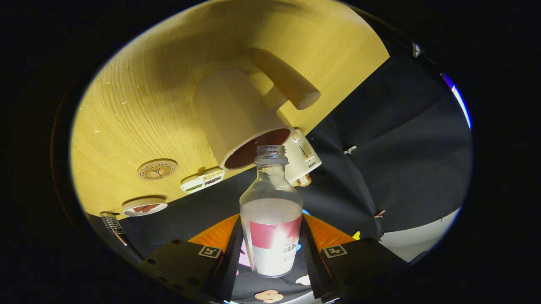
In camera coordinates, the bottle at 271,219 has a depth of 9.9 cm.
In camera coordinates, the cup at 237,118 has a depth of 10.0 cm.
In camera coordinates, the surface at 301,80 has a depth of 8.1 cm.
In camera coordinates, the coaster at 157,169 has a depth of 20.2 cm.
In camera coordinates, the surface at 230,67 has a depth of 13.7 cm.
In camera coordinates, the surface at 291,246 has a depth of 10.5 cm.
